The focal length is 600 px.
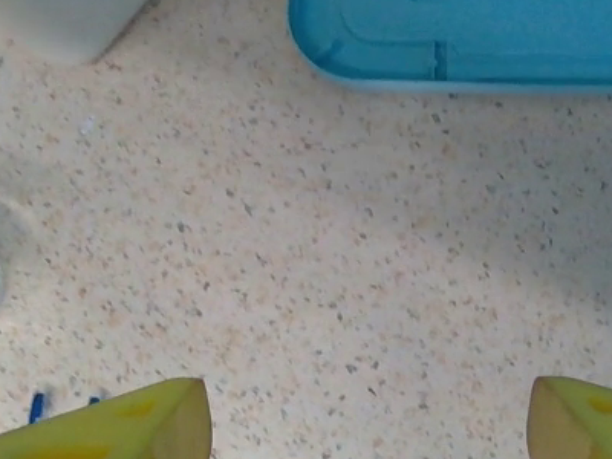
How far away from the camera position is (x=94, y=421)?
3.13 inches

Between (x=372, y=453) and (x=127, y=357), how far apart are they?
11.0 centimetres

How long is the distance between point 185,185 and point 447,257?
0.398 ft

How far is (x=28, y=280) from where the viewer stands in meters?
0.28

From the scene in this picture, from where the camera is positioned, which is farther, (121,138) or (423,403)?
(121,138)

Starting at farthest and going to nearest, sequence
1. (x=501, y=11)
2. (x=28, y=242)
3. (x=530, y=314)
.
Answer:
1. (x=28, y=242)
2. (x=501, y=11)
3. (x=530, y=314)

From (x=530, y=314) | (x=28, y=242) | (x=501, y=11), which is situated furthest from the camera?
(x=28, y=242)

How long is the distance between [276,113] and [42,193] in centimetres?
11.6

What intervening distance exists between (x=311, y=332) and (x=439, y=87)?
0.381 feet

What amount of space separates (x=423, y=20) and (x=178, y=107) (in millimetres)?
122

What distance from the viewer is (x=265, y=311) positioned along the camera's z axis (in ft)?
0.85

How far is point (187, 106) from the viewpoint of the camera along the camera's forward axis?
0.28 metres

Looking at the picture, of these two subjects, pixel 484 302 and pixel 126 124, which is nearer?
pixel 484 302

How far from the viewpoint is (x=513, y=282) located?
24.0 centimetres

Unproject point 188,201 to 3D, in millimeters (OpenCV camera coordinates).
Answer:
(-52, -13, 275)

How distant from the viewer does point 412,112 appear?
0.863 ft

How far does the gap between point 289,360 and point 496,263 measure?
0.308 ft

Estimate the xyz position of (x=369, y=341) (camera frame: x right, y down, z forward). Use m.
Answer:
(0.026, 0.046, 0.247)

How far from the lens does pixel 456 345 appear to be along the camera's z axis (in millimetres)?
240

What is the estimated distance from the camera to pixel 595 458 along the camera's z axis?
68 mm

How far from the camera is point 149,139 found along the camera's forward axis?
0.29 meters

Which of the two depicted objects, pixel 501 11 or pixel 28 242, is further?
pixel 28 242

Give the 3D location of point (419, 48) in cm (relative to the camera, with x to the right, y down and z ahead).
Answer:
(5.2, -8.2, 26.4)
